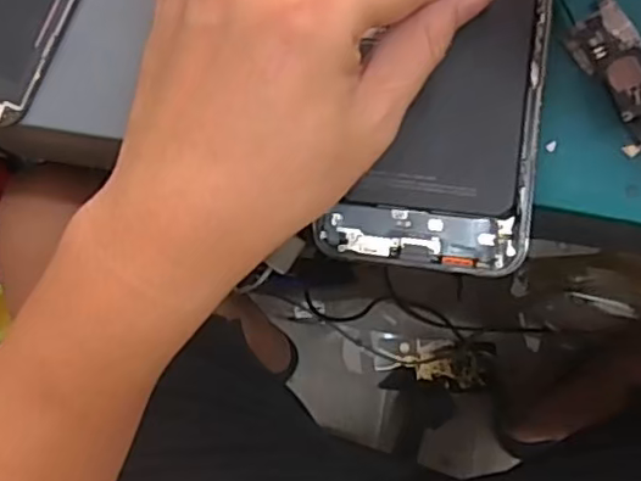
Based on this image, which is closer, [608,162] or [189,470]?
[608,162]

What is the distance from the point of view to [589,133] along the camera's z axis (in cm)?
27.3

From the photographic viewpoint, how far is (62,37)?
295mm

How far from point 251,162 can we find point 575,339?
2.823 feet

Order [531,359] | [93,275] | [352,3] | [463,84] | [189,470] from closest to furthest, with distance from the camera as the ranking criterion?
1. [352,3]
2. [93,275]
3. [463,84]
4. [189,470]
5. [531,359]

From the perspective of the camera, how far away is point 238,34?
20.4cm

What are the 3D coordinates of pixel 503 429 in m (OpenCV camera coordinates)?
(0.237, 0.249, 0.978)

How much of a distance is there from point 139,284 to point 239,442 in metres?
0.322

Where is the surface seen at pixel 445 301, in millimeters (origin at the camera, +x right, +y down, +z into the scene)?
(168, 83, 1009)

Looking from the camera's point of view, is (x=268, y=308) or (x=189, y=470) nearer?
(x=189, y=470)

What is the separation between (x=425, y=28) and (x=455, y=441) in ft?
2.730

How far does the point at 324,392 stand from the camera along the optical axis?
1.009 metres

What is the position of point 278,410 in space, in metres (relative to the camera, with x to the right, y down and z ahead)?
(-0.034, 0.129, 0.542)

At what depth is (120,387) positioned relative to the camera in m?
0.247

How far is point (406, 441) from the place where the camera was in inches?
35.12

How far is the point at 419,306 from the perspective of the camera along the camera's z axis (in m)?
1.011

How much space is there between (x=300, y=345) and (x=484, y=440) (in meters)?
0.274

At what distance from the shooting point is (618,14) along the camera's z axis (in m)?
0.276

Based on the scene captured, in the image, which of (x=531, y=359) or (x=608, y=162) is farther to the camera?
(x=531, y=359)

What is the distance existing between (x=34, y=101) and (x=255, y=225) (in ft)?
0.448

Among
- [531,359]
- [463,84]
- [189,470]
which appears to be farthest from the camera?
[531,359]

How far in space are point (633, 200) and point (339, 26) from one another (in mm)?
134

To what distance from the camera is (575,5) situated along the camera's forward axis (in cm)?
27.6
